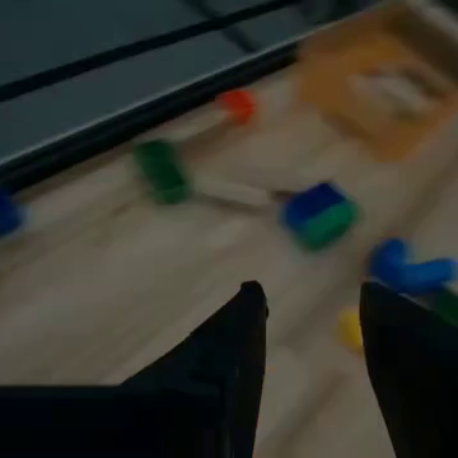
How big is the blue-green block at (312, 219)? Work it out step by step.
Actual span ≈ 6.8 cm
Opposite edges: (293, 233), (345, 196)
Apparent span = √((345 - 293)² + (233 - 196)²) = 64 px
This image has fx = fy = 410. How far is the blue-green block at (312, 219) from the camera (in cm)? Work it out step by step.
Distance = focal length · actual span / apparent span = 410 · 6.8 / 64 = 43.6 cm
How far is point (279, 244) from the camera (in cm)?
40.6
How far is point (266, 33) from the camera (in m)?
2.037
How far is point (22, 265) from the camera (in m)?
0.329
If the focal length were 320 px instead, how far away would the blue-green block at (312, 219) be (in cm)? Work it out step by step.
Distance = focal length · actual span / apparent span = 320 · 6.8 / 64 = 34.0 cm
